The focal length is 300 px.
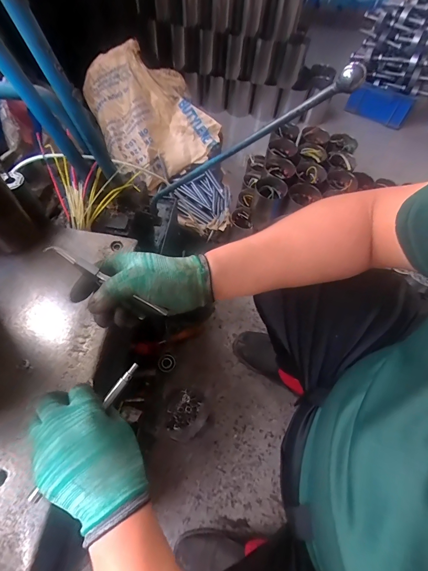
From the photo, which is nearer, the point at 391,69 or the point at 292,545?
the point at 292,545

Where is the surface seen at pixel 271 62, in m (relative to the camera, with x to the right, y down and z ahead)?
(0.267, -1.027, 1.380)

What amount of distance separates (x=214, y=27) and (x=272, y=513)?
166.9cm

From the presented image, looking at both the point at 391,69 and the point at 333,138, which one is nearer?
the point at 333,138

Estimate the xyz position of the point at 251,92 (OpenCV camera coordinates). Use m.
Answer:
(0.171, -0.879, 1.364)

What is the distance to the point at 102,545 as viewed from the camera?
0.266 m

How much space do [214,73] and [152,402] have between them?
1.387 m

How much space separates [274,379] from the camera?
836mm

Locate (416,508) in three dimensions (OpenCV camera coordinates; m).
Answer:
(0.158, 0.174, 0.234)

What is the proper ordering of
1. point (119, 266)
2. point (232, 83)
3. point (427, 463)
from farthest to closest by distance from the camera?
point (232, 83)
point (119, 266)
point (427, 463)

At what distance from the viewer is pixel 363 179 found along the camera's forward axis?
104.7 cm

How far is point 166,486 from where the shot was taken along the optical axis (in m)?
0.688

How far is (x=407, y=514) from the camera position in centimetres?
23.8

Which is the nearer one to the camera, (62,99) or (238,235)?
(62,99)

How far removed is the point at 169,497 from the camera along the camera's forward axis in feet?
2.226

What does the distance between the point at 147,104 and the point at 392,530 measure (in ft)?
3.514

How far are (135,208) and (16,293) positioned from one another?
1.012 feet

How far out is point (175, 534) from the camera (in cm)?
65.9

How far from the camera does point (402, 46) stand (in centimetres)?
133.4

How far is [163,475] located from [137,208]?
2.015 feet

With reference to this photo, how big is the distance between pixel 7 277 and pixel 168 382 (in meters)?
0.480

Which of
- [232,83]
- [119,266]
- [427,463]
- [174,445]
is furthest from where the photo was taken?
[232,83]

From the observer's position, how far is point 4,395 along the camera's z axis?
37.9 centimetres
